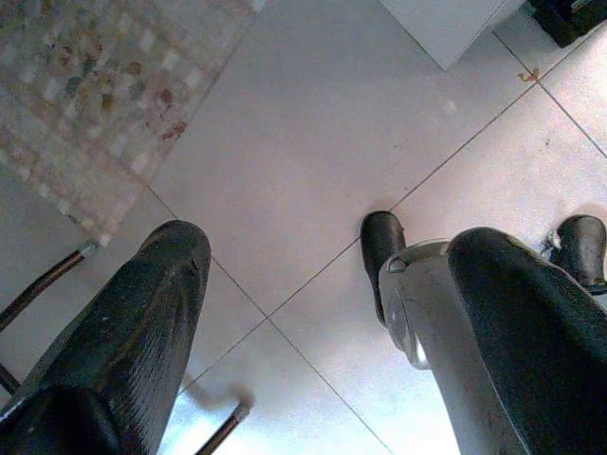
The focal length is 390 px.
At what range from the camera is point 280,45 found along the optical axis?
2.016 feet

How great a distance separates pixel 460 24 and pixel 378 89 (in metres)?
0.168

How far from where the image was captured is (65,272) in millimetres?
719

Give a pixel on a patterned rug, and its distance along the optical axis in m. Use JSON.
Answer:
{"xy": [86, 84], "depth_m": 0.677}

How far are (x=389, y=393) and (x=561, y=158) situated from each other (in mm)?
467

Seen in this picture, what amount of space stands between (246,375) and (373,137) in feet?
1.553

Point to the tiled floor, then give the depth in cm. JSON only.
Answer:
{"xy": [322, 122], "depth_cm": 61.7}

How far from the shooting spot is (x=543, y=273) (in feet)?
0.240

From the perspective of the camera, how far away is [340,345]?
0.663 meters

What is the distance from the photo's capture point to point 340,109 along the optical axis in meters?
0.610

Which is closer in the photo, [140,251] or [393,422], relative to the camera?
[140,251]

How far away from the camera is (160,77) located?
2.141 feet

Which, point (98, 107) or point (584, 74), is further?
point (98, 107)

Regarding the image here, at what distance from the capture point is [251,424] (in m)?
0.712

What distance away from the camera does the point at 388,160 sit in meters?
0.608

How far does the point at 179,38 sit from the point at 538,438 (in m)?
0.717

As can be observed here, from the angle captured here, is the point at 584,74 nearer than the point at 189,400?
Yes

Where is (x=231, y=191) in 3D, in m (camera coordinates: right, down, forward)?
(-0.124, -0.060, 0.652)

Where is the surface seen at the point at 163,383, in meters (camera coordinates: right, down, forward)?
(-0.026, 0.029, 0.070)
